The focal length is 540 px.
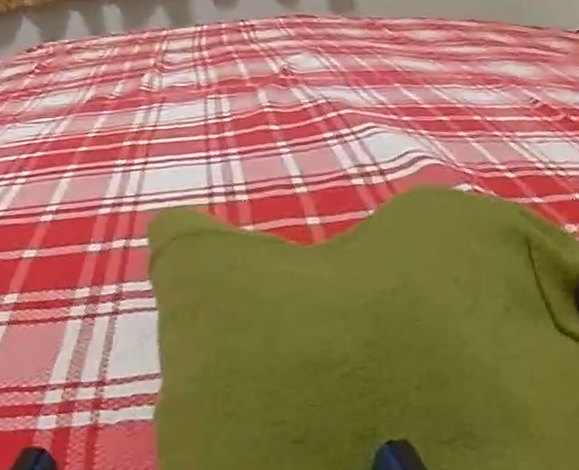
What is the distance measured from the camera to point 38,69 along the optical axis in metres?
0.846

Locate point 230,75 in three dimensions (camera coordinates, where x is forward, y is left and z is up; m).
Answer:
(0.654, 0.069, 0.202)

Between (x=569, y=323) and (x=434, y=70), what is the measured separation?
576 mm

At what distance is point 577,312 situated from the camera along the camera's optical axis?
0.639 feet

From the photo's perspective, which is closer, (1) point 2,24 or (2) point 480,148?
(2) point 480,148

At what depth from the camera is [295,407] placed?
13.9 centimetres

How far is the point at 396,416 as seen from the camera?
5.45 inches

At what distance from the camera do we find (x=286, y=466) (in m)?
0.125

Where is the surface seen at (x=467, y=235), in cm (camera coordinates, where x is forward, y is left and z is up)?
(21.8, -7.5, 0.1)

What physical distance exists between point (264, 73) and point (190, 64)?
0.466 ft

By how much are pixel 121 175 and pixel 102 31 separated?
1728mm

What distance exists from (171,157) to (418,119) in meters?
0.234

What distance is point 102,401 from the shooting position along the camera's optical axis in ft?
0.616

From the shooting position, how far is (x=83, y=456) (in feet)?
0.536

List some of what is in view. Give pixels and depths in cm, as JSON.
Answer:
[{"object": "folded olive-green knit garment", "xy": [444, 417], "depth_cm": 14.0}]

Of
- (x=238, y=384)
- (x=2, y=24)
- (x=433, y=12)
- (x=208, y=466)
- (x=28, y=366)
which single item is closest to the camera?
(x=208, y=466)

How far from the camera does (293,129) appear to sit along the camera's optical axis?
1.514ft

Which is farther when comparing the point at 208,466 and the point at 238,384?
the point at 238,384
